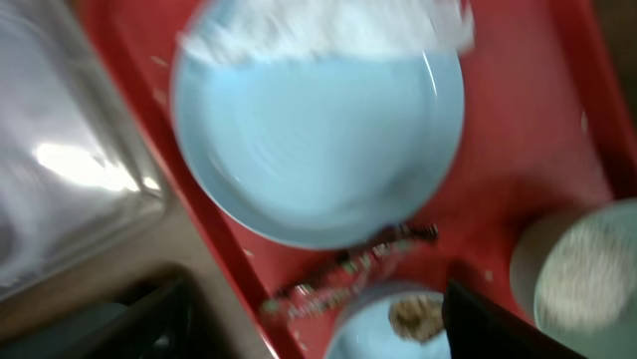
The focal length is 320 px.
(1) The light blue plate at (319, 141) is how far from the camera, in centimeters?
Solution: roughly 22.8 centimeters
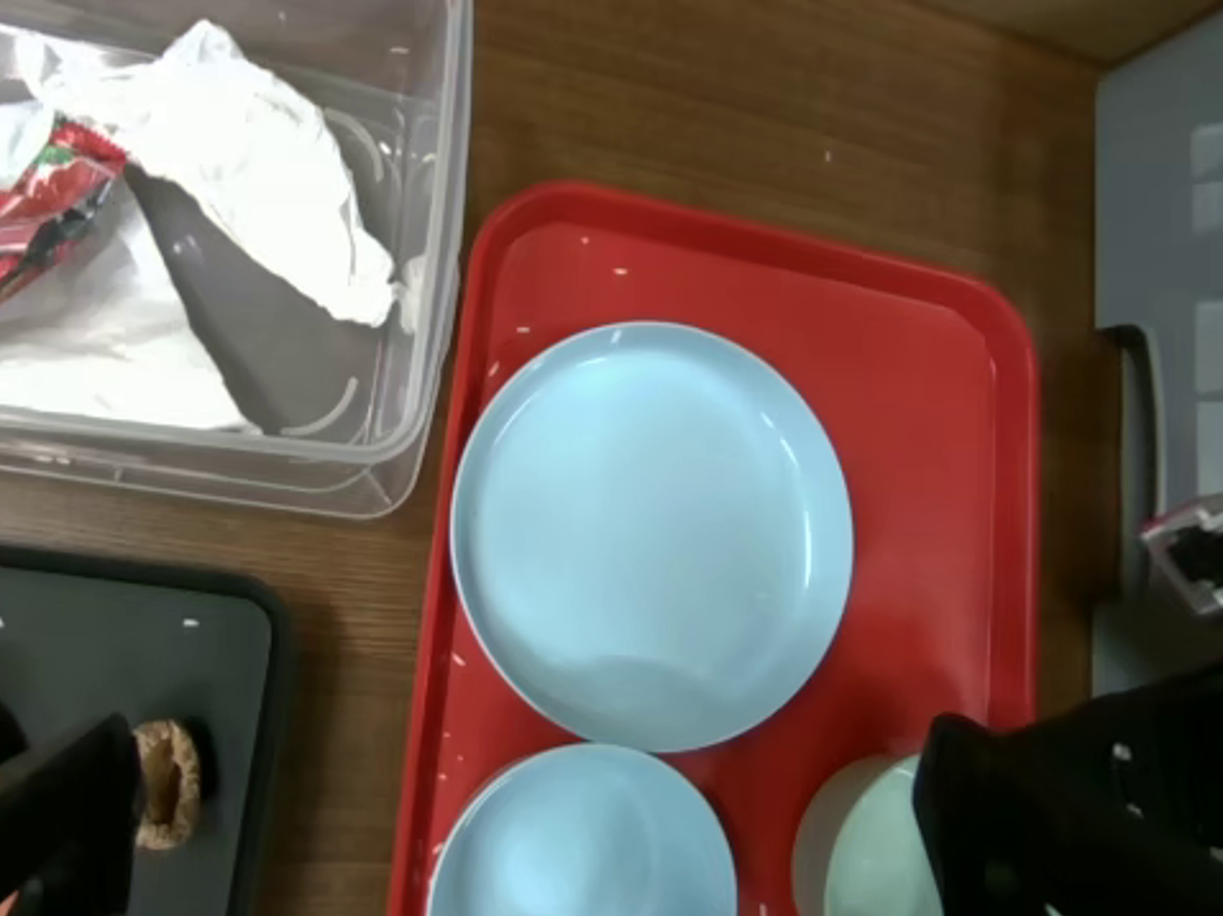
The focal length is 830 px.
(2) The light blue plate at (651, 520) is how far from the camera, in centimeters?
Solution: roughly 37.5 centimeters
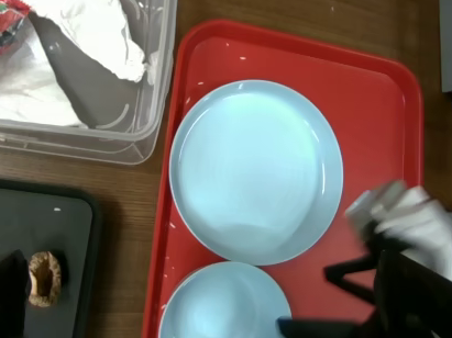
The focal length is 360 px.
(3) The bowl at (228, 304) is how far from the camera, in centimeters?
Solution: roughly 34.2 centimeters
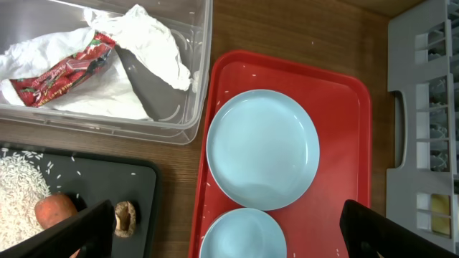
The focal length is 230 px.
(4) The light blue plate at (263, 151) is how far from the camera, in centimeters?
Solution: roughly 37.3 centimeters
